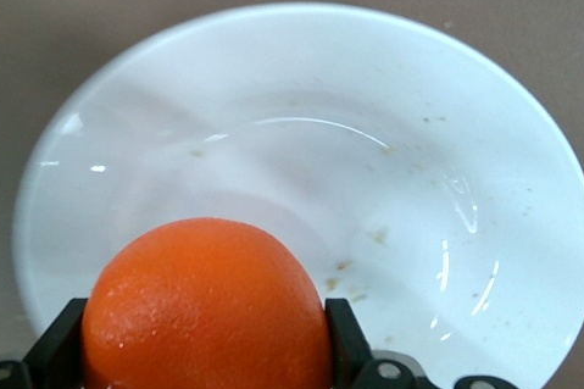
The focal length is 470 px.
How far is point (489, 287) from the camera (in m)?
0.20
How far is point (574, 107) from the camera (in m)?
0.19
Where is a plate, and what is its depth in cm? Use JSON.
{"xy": [348, 131], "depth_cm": 19.0}
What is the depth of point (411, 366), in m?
0.11
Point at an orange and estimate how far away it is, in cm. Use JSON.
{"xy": [206, 326], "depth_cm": 12.1}
